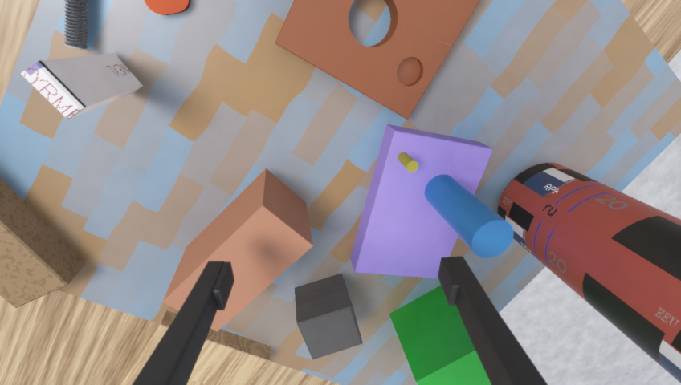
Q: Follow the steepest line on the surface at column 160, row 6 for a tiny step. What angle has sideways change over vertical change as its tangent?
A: 90°
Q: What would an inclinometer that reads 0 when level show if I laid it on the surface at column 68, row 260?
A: 90°
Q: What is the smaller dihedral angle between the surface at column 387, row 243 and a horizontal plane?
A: 0°
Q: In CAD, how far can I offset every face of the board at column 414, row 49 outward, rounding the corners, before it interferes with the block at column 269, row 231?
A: 5.8 cm
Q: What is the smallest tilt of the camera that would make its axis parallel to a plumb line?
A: 26°
